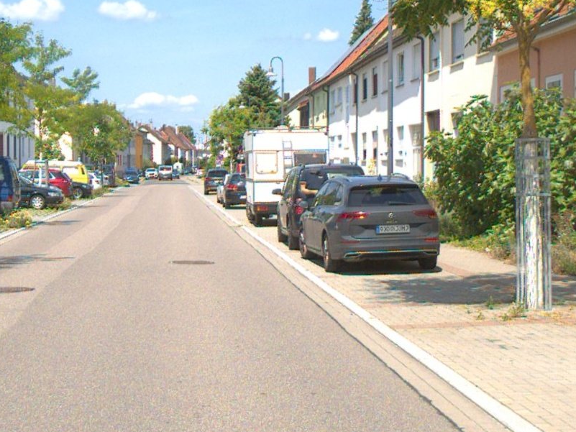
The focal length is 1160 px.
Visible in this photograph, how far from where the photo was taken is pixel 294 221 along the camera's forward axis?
76.4 feet

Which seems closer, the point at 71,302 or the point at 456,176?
the point at 71,302

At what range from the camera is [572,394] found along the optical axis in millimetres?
8480

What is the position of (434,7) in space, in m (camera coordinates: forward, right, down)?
(12.24, 1.52, -2.08)

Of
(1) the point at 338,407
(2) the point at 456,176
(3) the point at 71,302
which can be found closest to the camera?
(1) the point at 338,407

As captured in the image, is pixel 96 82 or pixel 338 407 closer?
pixel 338 407

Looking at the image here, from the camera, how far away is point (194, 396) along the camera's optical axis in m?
8.11

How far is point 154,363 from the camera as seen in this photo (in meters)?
9.56

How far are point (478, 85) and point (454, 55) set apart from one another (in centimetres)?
390

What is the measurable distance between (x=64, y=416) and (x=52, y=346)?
2998 mm

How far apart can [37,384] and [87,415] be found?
1254mm

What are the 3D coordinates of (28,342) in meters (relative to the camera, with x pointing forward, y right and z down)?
(10.55, -2.39, 1.11)

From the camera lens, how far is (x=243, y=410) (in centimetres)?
762

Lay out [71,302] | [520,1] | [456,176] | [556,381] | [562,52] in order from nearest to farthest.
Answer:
[556,381]
[520,1]
[71,302]
[456,176]
[562,52]

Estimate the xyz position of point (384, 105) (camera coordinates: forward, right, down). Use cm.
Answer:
(5278, 431, -476)

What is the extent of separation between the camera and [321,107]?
259ft

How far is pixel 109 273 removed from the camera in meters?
18.4

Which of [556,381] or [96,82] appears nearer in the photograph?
[556,381]

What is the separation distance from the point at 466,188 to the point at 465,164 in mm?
580

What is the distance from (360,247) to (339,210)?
0.62m

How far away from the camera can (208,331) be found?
11676mm

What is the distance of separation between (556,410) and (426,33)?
6.65m

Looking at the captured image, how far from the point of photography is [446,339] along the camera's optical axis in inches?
448
